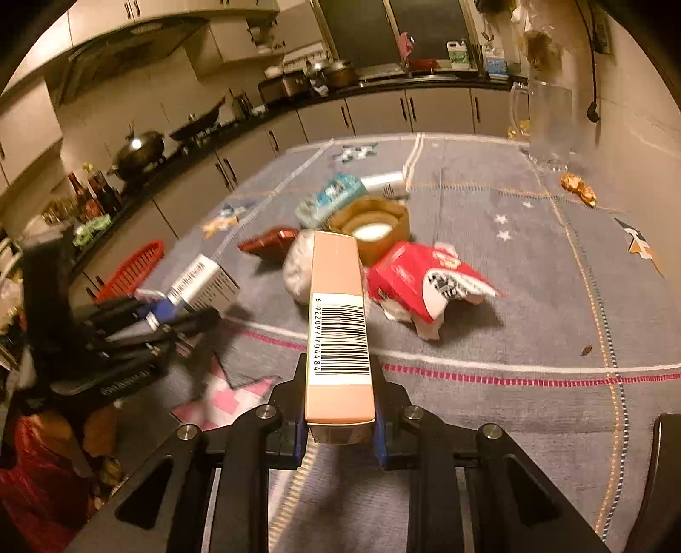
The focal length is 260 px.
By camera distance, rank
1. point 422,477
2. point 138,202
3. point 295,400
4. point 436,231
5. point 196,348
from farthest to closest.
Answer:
point 138,202 > point 436,231 > point 196,348 > point 295,400 > point 422,477

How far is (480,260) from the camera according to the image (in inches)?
7.91

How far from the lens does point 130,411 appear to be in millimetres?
177

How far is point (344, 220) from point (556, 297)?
20.9cm

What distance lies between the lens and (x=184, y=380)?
192 millimetres

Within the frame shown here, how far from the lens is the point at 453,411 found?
5.09 inches

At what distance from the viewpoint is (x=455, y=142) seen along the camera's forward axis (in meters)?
0.40

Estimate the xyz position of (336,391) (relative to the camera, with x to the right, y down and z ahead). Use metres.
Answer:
(0.000, 0.033, 0.084)

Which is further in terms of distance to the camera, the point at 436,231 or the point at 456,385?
the point at 436,231

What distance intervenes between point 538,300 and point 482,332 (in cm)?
6.0

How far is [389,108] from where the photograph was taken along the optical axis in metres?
1.20

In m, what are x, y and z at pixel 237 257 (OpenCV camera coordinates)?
(-0.118, -0.044, 0.297)

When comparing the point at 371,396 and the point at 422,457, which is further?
the point at 371,396

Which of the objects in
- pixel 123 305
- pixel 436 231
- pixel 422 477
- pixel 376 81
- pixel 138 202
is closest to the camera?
pixel 422 477

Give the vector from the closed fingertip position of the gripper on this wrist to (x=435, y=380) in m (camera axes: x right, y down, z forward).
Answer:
(0.060, 0.017, 0.017)

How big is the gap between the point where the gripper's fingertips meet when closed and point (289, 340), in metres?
0.08

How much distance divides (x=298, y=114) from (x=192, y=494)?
1.86m

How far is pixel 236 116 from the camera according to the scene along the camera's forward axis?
4.977 ft

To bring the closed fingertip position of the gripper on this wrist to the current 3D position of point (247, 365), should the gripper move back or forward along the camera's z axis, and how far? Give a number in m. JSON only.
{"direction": "forward", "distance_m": 0.060}

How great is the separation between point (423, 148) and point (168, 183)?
95.1 cm

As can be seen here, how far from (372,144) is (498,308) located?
0.44 meters

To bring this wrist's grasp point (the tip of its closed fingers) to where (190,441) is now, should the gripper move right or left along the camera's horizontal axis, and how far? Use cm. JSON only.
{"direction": "left", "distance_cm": 4.2}

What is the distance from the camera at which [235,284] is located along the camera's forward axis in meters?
0.21

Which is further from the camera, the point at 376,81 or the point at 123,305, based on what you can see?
the point at 376,81

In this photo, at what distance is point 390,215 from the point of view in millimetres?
250

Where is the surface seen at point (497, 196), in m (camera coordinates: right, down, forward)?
(0.196, -0.118, 0.257)

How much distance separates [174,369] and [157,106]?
172.4 cm
